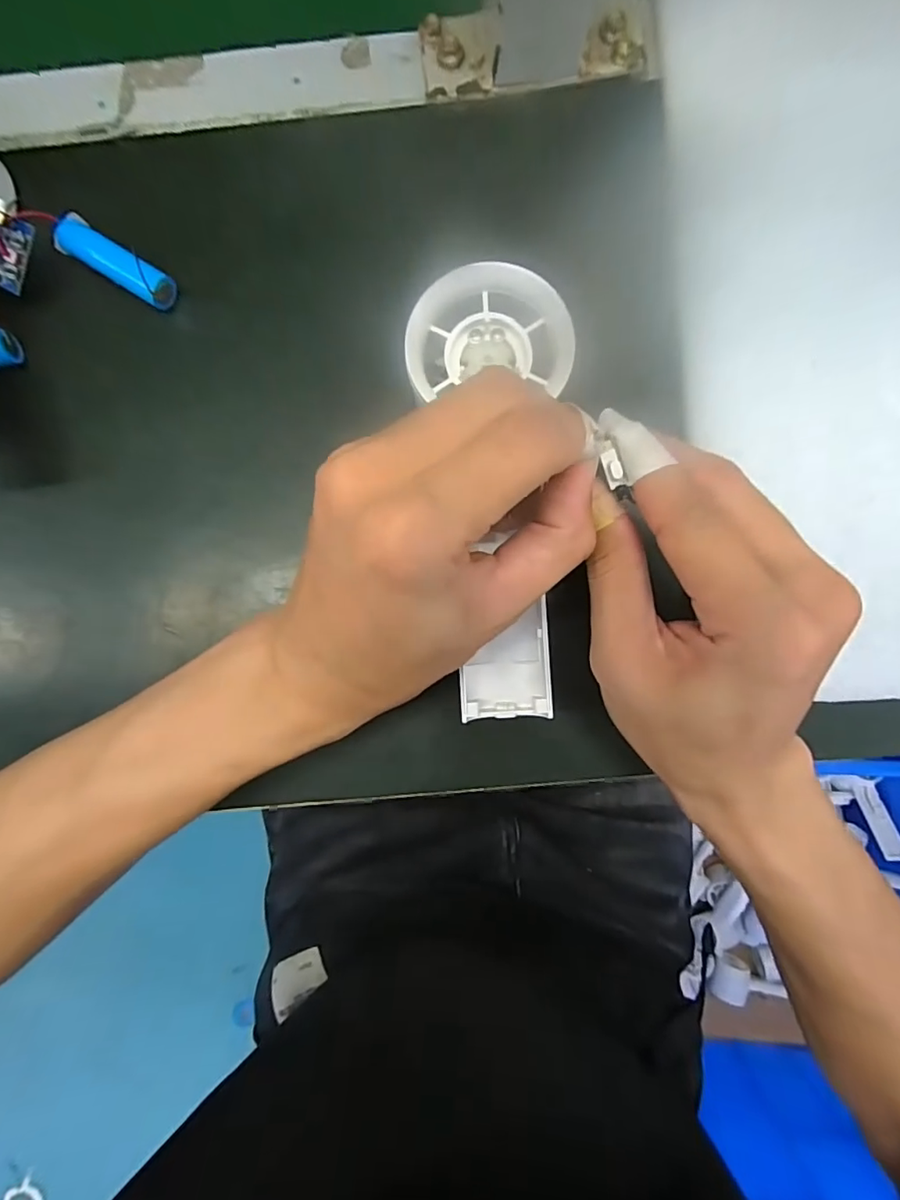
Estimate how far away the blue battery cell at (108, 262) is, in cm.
23.4
